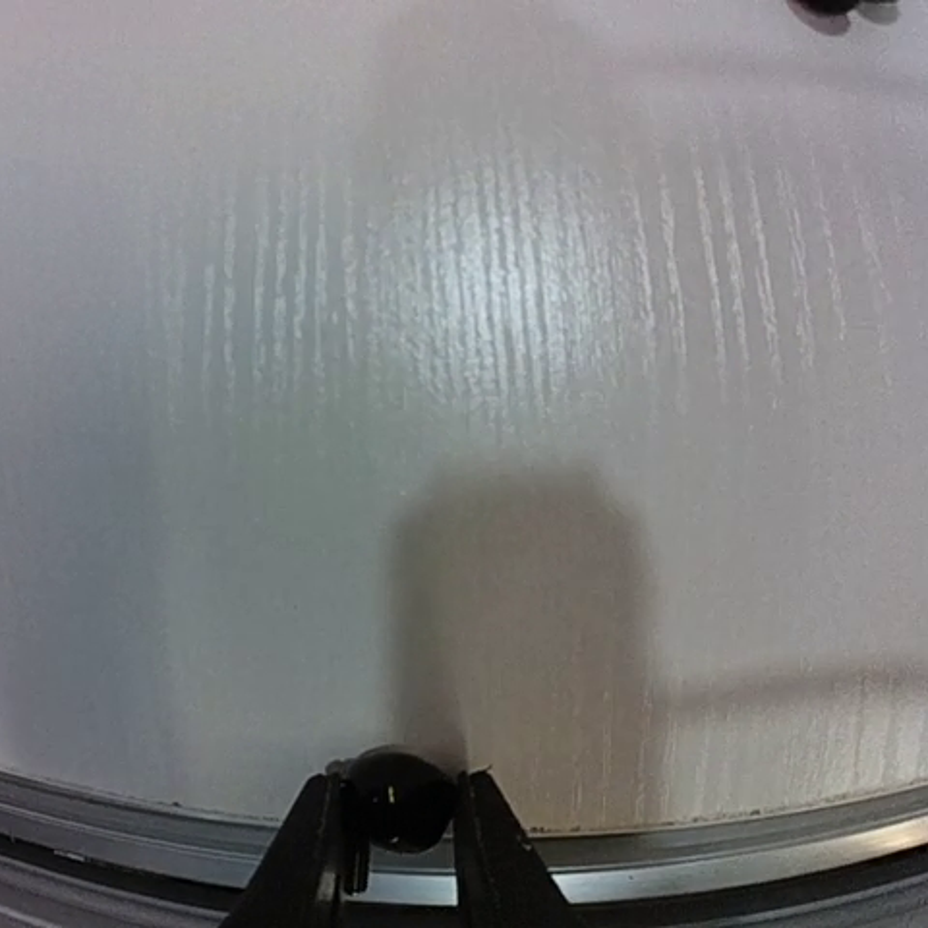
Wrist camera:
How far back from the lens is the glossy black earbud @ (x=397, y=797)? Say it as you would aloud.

eighty-five millimetres

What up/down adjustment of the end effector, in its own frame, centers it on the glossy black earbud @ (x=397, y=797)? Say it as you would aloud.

up eight millimetres

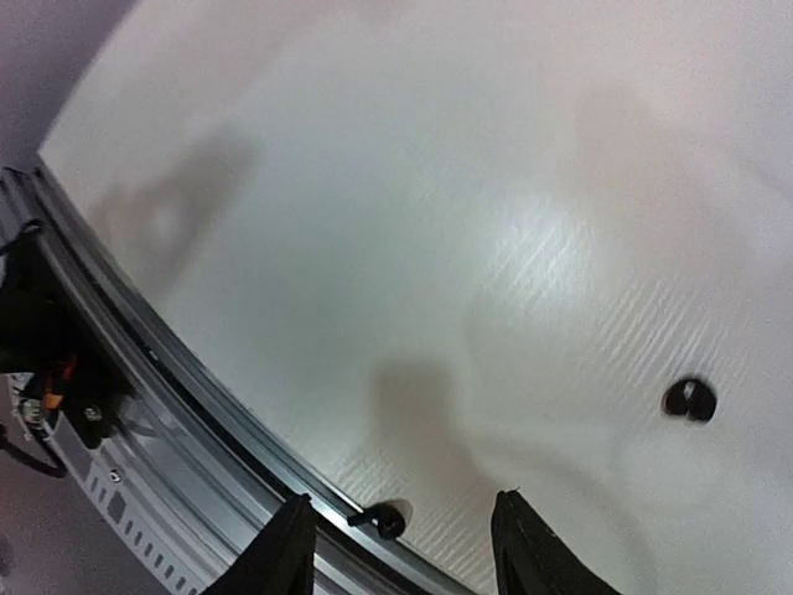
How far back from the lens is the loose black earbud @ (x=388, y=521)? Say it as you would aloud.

one hundred ninety-one millimetres

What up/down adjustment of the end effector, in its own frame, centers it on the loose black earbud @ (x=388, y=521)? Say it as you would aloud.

down ninety-five millimetres

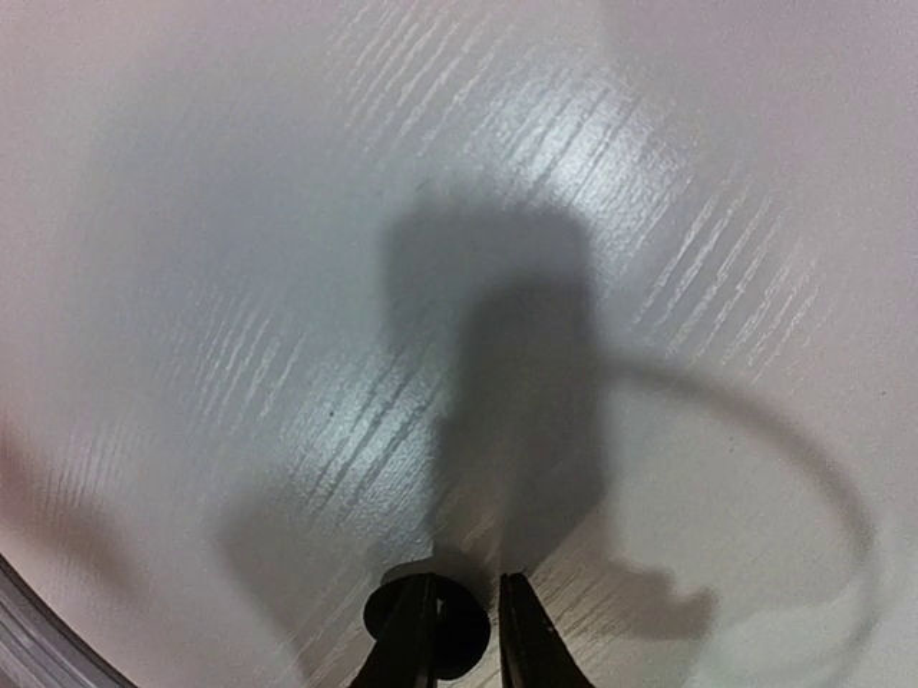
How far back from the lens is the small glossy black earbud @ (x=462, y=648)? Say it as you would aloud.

ninety-four millimetres

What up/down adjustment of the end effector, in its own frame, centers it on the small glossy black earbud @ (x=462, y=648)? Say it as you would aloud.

down fourteen millimetres

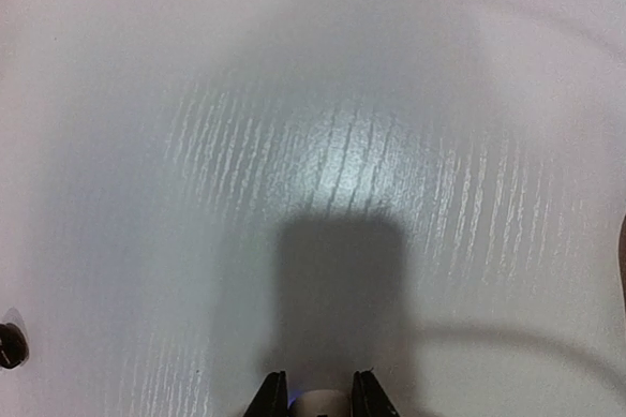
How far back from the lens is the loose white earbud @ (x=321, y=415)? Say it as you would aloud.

eighty-four millimetres

